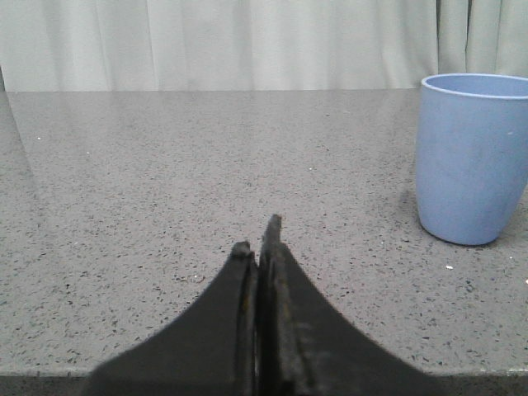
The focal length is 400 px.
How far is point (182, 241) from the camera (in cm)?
29.1
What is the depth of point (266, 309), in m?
0.10
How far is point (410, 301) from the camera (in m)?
0.23
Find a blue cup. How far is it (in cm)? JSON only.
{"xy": [469, 157], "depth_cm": 24.7}
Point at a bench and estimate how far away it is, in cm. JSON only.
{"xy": [166, 182], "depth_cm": 38.5}
